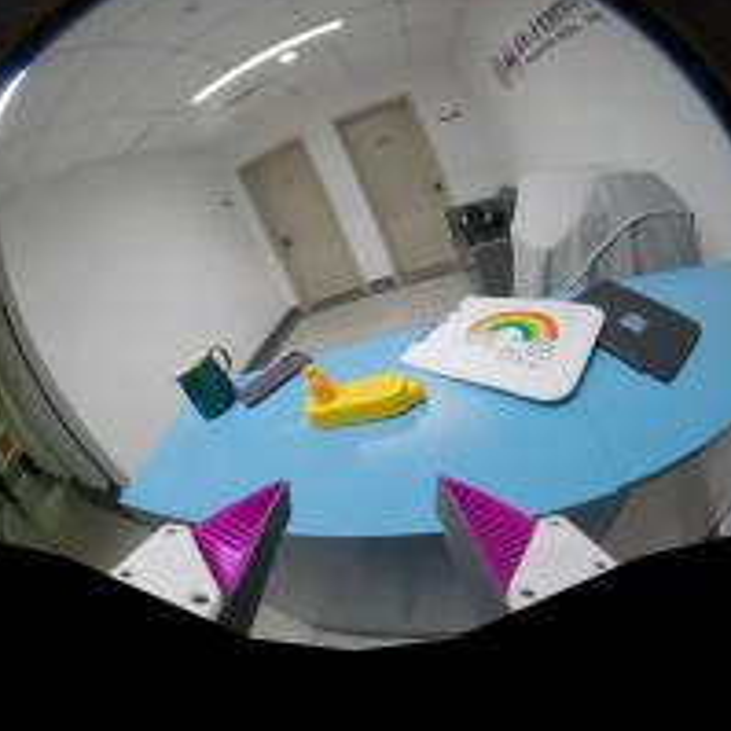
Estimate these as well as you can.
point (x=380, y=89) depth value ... 2.498 m
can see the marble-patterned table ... no
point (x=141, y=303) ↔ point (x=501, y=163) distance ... 3.518 m
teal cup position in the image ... (x=207, y=383)
